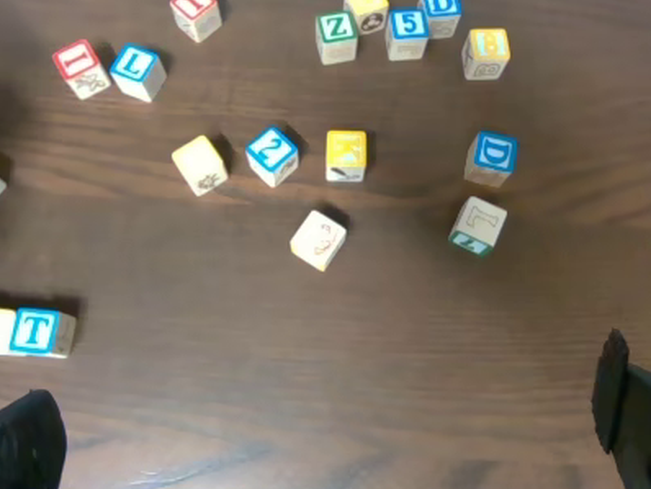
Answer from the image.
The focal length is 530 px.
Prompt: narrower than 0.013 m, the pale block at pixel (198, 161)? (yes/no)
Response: no

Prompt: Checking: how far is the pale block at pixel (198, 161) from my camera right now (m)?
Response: 0.404

